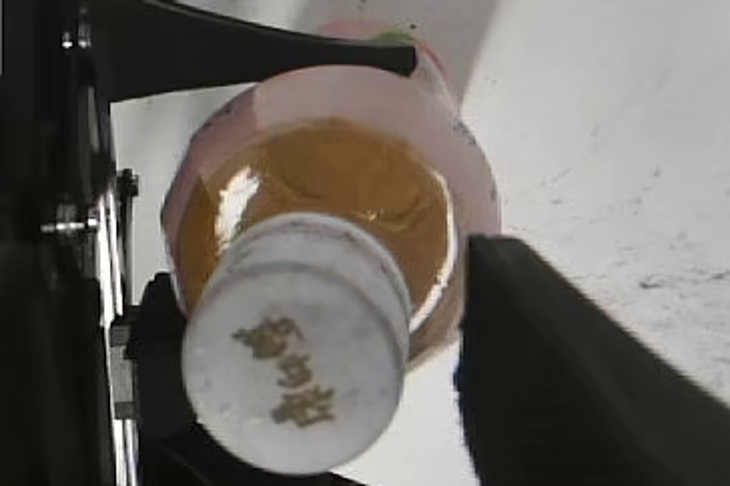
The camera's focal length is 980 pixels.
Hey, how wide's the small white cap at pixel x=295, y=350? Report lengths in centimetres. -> The width of the small white cap at pixel x=295, y=350 is 2.9 centimetres.
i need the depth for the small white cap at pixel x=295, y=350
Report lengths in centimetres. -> The small white cap at pixel x=295, y=350 is at a depth of 13.1 centimetres.
